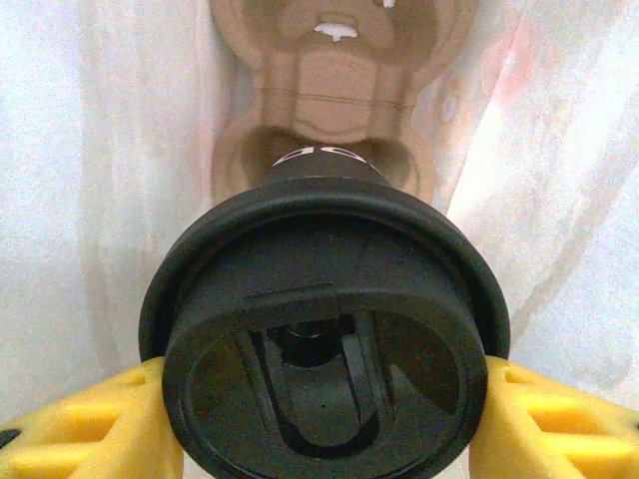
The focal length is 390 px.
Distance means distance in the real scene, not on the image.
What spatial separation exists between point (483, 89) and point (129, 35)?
0.190m

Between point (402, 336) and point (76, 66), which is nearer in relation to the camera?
point (402, 336)

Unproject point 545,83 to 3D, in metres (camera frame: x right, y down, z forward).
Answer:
(0.125, -0.087, 0.216)

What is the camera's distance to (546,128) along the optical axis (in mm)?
227

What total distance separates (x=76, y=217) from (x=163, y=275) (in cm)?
19.7

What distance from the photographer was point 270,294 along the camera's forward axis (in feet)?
0.219

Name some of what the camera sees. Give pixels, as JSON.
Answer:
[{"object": "brown pulp carrier", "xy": [334, 81]}]

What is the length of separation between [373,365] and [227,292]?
0.031 meters

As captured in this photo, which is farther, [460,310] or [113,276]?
[113,276]

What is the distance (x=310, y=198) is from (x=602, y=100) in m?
0.229

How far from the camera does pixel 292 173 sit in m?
0.111

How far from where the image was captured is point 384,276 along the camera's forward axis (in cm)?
6.9

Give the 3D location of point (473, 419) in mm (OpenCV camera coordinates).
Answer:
(33, 38, 83)

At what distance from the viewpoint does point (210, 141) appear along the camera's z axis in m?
0.223

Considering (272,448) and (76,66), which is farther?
(76,66)

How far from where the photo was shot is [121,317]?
0.888 ft

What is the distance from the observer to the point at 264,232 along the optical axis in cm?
8.1

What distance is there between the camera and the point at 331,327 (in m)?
0.078
